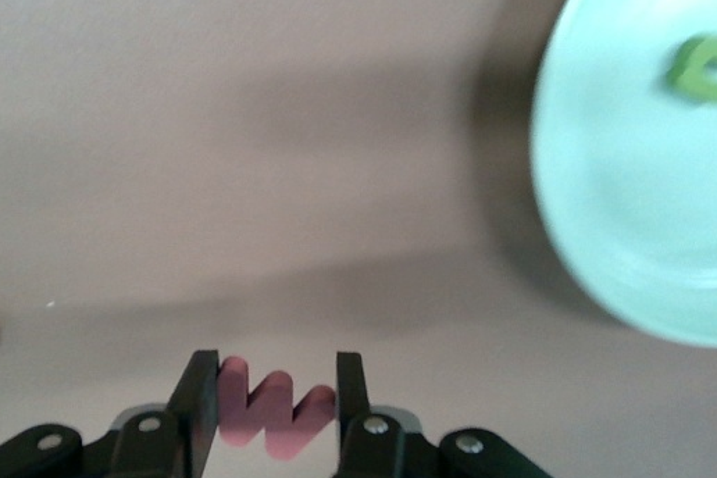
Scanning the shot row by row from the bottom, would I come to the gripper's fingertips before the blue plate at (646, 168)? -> Yes.
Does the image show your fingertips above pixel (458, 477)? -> Yes.
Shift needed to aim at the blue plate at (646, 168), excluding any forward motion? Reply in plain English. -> Lining the jaws up with the blue plate requires a translation of 146 millimetres to the right and 61 millimetres up.
